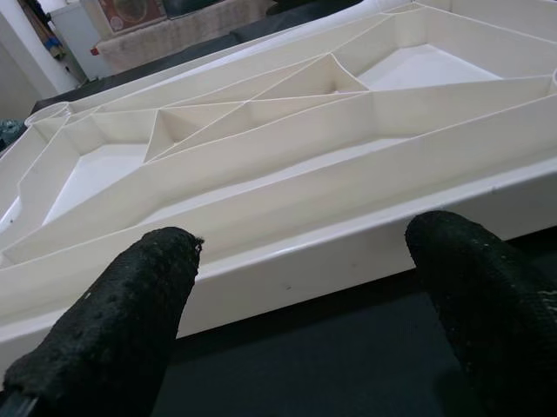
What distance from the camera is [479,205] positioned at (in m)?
0.12

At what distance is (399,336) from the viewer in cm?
13.8

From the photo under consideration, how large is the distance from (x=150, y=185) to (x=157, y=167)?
0.01m

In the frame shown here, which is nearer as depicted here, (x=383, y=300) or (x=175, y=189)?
(x=383, y=300)

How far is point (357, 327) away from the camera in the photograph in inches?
5.74

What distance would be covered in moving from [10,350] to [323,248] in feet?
0.40

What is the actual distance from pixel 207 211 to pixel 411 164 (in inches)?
3.19

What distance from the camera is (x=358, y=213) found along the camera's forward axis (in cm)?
14.1

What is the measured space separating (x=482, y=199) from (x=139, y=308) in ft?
0.36

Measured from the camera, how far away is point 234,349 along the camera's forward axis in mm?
152

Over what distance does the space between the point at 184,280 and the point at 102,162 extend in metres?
0.25

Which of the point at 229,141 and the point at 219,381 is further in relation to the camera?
the point at 229,141

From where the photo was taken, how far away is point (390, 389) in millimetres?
125

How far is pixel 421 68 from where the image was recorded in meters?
0.26

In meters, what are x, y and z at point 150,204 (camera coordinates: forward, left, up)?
(0.200, 0.075, 0.003)

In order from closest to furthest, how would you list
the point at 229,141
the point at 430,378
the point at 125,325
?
the point at 125,325, the point at 430,378, the point at 229,141

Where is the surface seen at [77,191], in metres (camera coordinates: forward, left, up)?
(0.269, 0.158, 0.015)

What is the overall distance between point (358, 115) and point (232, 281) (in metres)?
0.12

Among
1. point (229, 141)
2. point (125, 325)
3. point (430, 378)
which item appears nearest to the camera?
point (125, 325)

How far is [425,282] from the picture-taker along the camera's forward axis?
0.309 ft

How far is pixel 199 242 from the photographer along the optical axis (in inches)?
4.31

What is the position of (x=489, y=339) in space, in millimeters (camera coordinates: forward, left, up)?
(68, -39, -25)

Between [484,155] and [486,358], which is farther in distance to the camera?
[484,155]
